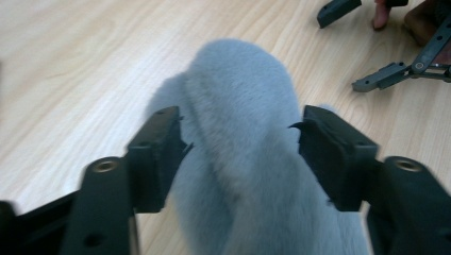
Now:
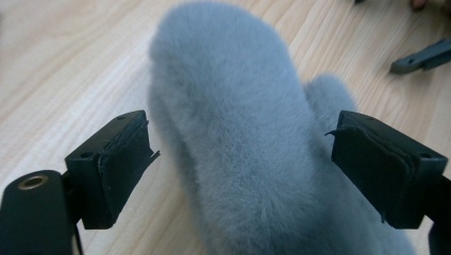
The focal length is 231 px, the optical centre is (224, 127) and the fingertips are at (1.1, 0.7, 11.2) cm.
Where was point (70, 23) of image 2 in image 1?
[62, 66]
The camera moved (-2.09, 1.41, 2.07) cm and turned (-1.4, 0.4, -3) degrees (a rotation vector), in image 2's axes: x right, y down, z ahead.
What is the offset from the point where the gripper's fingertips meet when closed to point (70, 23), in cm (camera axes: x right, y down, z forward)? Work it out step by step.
In image 1: (62, 66)
Lens distortion: small
Without the rotation = (62, 66) rotated by (1.4, -0.4, 3) degrees = (62, 51)
Shift in y = 51 − 23 = 28 px
Pixels from centre = 51 − 127 = -76 px
Depth = (focal length × move down − pixels from centre × move ahead) ÷ shift = (231 × 1.41 − (-76) × 2.07) ÷ 28 = (325.71 − (-157.32)) ÷ 28 = 483.03 ÷ 28 = 17.3 cm
Right of the camera = (x − centre x) × depth ÷ focal length = (70 − 224) × 17.3 ÷ 231 = -11.5 cm
Down from the camera = (y − centre y) × depth ÷ focal length = (23 − 127) × 17.3 ÷ 231 = -7.8 cm
Offset = (right, down, depth) − fingertips = (-11.5, -7.8, 17.3) − (1.1, 0.7, 11.2) = (-12.6, -8.5, 6.1) cm
Between the fingers? no
